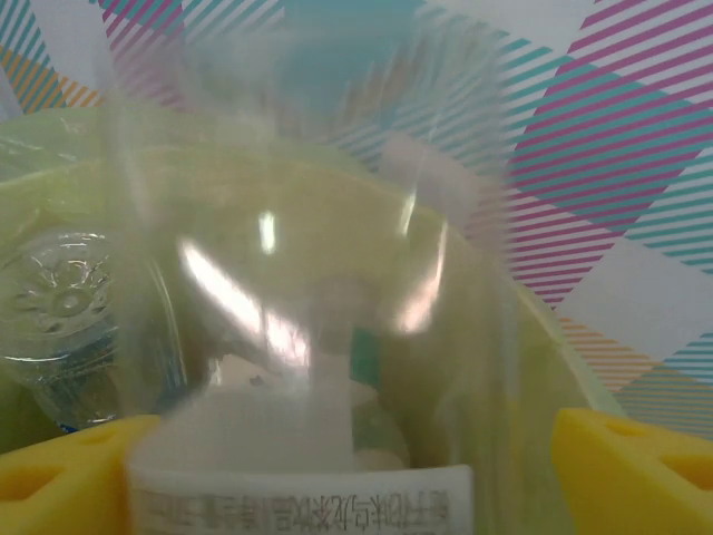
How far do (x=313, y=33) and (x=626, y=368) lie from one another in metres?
0.350

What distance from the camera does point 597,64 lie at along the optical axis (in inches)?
9.02

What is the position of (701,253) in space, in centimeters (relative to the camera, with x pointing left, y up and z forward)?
(-21.7, 1.0, 26.8)

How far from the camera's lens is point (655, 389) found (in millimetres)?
355

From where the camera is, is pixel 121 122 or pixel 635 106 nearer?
pixel 121 122

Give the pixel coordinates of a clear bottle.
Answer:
(323, 323)

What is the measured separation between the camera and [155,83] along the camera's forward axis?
15.15 inches

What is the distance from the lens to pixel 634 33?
214mm

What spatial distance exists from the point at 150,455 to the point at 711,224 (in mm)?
310

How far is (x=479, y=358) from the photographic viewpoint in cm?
19.4

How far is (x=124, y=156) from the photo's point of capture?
7.18 inches

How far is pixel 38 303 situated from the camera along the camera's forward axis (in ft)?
0.625

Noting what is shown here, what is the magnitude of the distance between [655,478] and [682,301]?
294mm

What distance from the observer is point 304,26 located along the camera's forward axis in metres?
0.289

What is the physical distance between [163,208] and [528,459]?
0.184 m

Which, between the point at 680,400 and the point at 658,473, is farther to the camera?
the point at 680,400

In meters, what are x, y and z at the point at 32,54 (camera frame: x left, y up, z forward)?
(0.319, 0.215, 0.435)
